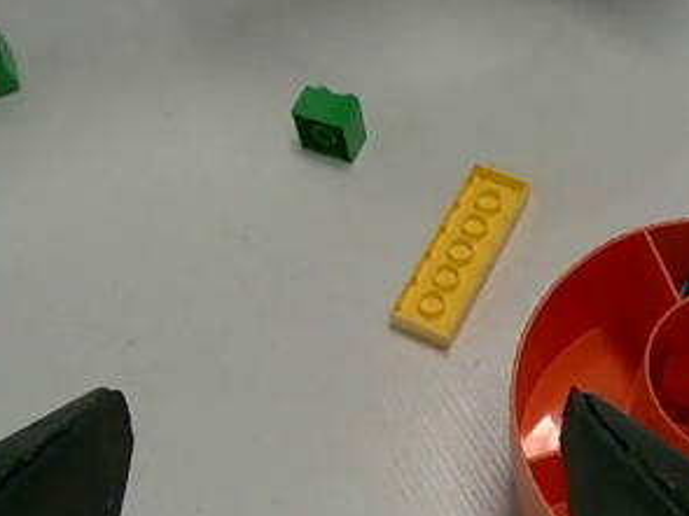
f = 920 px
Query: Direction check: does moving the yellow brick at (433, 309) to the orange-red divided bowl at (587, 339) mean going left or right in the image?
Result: right
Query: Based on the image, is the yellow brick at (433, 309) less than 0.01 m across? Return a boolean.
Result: false
